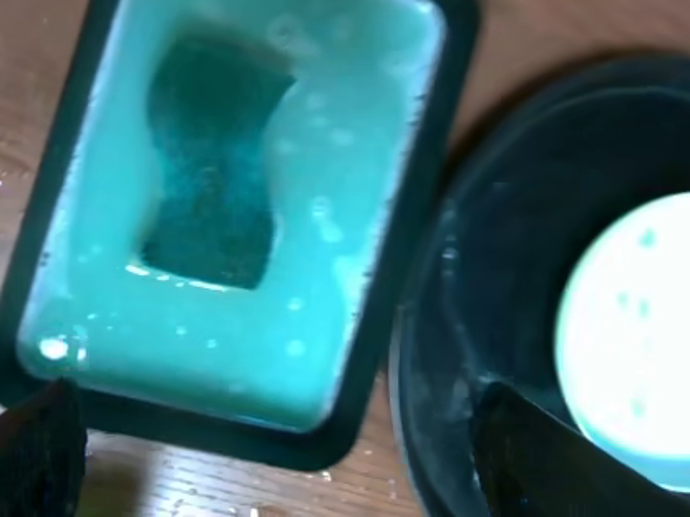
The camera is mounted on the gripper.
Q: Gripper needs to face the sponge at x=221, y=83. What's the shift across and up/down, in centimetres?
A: Left: 2.9 centimetres, up: 1.3 centimetres
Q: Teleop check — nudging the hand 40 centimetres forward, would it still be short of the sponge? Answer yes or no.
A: No
